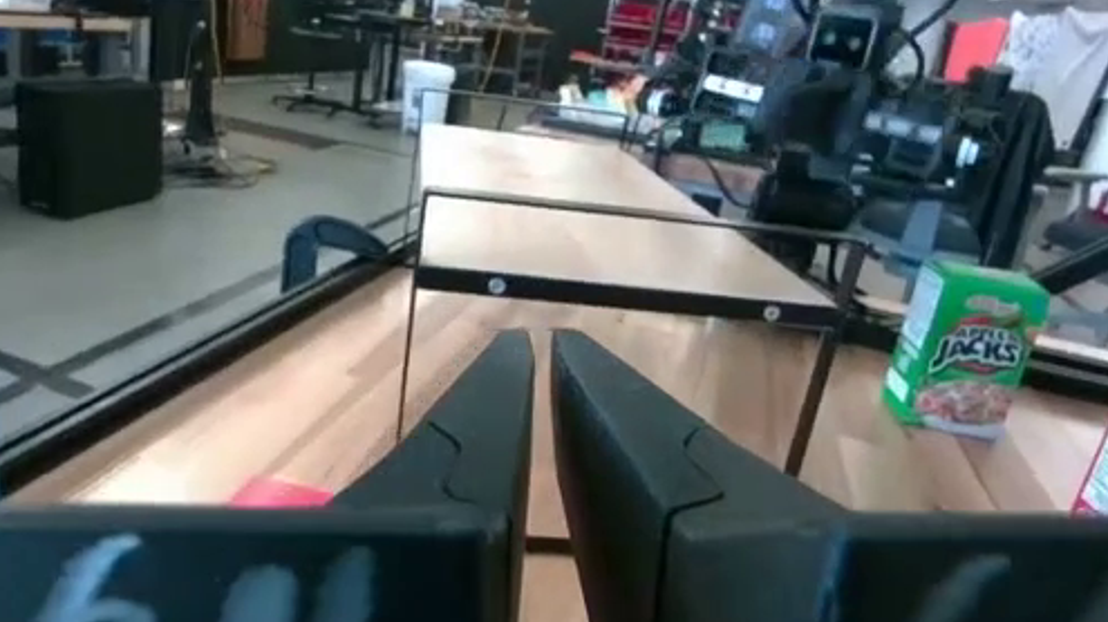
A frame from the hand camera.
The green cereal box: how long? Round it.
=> 13 cm end to end.
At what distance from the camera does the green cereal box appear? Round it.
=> Roughly 53 cm.
